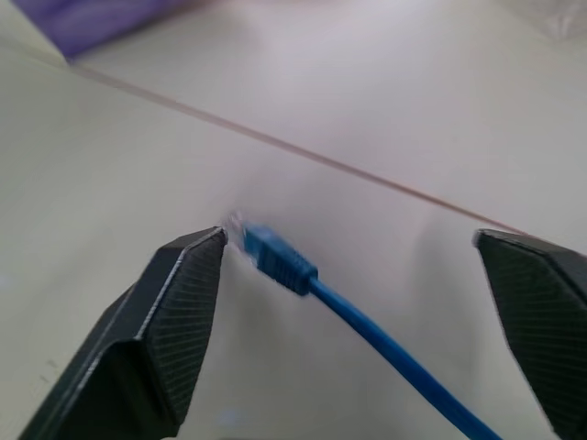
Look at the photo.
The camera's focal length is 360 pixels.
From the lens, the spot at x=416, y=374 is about 8 cm away.
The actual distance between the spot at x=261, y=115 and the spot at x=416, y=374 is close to 11 cm.
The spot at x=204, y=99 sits 16 cm from the camera.
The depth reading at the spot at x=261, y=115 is 15 cm.
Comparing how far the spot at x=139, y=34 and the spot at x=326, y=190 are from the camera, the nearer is the spot at x=326, y=190.
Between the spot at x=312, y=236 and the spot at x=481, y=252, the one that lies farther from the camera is the spot at x=312, y=236.
